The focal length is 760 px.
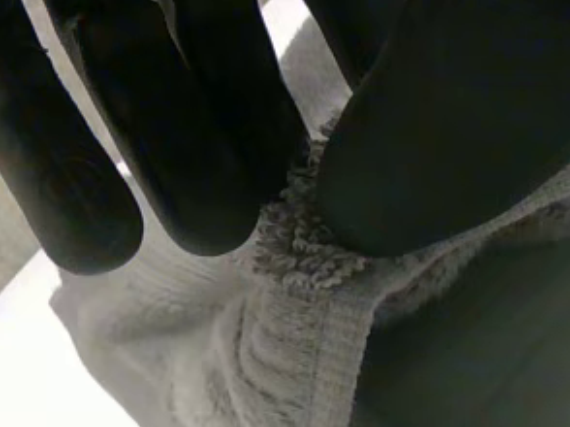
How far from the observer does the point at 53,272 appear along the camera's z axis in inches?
22.82

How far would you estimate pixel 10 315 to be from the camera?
592 mm

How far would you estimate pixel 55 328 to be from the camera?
0.49m

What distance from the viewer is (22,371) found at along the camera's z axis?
47.8cm
